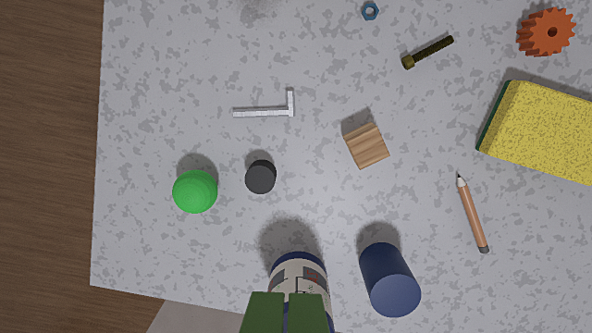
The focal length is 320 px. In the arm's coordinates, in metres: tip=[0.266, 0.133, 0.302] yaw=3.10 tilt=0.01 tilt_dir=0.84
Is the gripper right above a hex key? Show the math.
Hex key: at (269, 111)
Where the gripper would land: (295, 144)
Offset right in the image: about -0.025 m
Offset up in the image: about 0.032 m
Image right, in the arm's axes = (cos(yaw), sin(yaw)) = (cos(3.10), sin(3.10)) = (-0.999, 0.042)
Image up, in the arm's axes = (-sin(yaw), cos(yaw)) = (-0.042, -0.999)
Move = offset right * image right + offset up * image up = -0.025 * (-0.999, 0.042) + 0.032 * (-0.042, -0.999) = (0.024, -0.033) m
Goal = tip + move = (0.266, 0.133) + (0.024, -0.033) = (0.290, 0.100) m
Distance to move = sqrt(0.024^2 + (-0.033)^2) = 0.041 m
Lined up (within 0.02 m)? 0.041 >= 0.02, so no
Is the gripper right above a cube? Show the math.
Cube: at (366, 145)
Where the gripper would land: (295, 144)
Offset right in the image: about 0.065 m
Offset up in the image: about 0.008 m
Image right, in the arm's axes = (cos(yaw), sin(yaw)) = (cos(3.10), sin(3.10)) = (-0.999, 0.042)
Image up, in the arm's axes = (-sin(yaw), cos(yaw)) = (-0.042, -0.999)
Move = offset right * image right + offset up * image up = 0.065 * (-0.999, 0.042) + 0.008 * (-0.042, -0.999) = (-0.065, -0.005) m
Goal = tip + move = (0.266, 0.133) + (-0.065, -0.005) = (0.201, 0.128) m
Distance to move = sqrt((-0.065)^2 + (-0.005)^2) = 0.065 m
Lined up (within 0.02 m)? 0.065 >= 0.02, so no
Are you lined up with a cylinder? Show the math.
Cylinder: at (261, 177)
Where the gripper would land: (295, 144)
Offset right in the image: about -0.031 m
Offset up in the image: about -0.028 m
Image right, in the arm's axes = (cos(yaw), sin(yaw)) = (cos(3.10), sin(3.10)) = (-0.999, 0.042)
Image up, in the arm's axes = (-sin(yaw), cos(yaw)) = (-0.042, -0.999)
Move = offset right * image right + offset up * image up = -0.031 * (-0.999, 0.042) + (-0.028) * (-0.042, -0.999) = (0.032, 0.027) m
Goal = tip + move = (0.266, 0.133) + (0.032, 0.027) = (0.298, 0.160) m
Distance to move = sqrt(0.032^2 + 0.027^2) = 0.042 m
Lined up (within 0.02 m)? 0.042 >= 0.02, so no
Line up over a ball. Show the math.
Ball: at (194, 191)
Where the gripper would land: (295, 144)
Offset right in the image: about -0.089 m
Offset up in the image: about -0.040 m
Image right, in the arm's axes = (cos(yaw), sin(yaw)) = (cos(3.10), sin(3.10)) = (-0.999, 0.042)
Image up, in the arm's axes = (-sin(yaw), cos(yaw)) = (-0.042, -0.999)
Move = offset right * image right + offset up * image up = -0.089 * (-0.999, 0.042) + (-0.040) * (-0.042, -0.999) = (0.091, 0.036) m
Goal = tip + move = (0.266, 0.133) + (0.091, 0.036) = (0.357, 0.169) m
Distance to move = sqrt(0.091^2 + 0.036^2) = 0.098 m
Lined up to begin with (within 0.02 m)? 0.098 >= 0.02, so no
